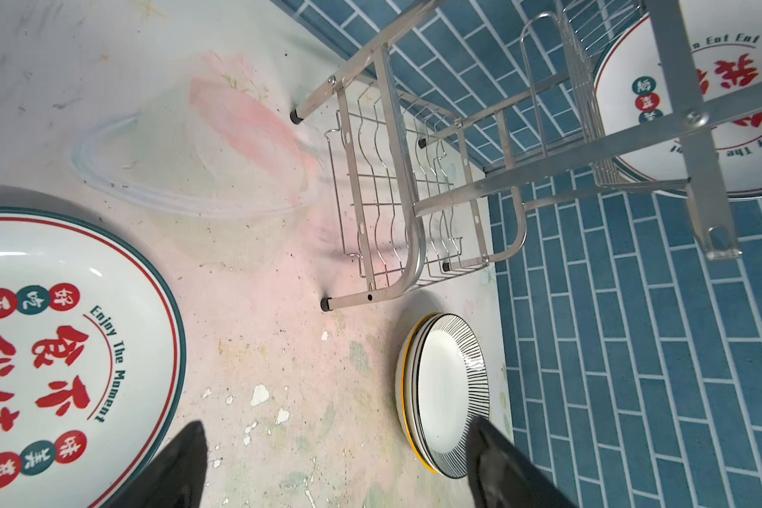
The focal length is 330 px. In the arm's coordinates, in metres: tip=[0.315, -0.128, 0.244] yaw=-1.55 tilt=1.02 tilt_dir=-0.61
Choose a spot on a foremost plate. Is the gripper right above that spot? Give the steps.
Foremost plate: at (35, 347)
Spot straight below the gripper: (132, 374)
Error right in the picture ≈ -0.062 m
Error up in the picture ≈ 0.019 m
Picture right, in the arm's axes = (cos(yaw), sin(yaw)) = (cos(-1.55), sin(-1.55)) = (0.021, -1.000)
Picture up, in the arm's axes = (-sin(yaw), cos(yaw)) = (1.000, 0.021)
Move = error right × picture right + error up × picture up = -0.062 × (0.021, -1.000) + 0.019 × (1.000, 0.021) = (0.018, 0.062) m
Target = tip + move = (0.315, -0.128) + (0.018, 0.062) = (0.333, -0.066) m
Length of the move = √(0.018² + 0.062²) = 0.065 m
Lined up (within 0.02 m)? 0.065 ≥ 0.02, so no
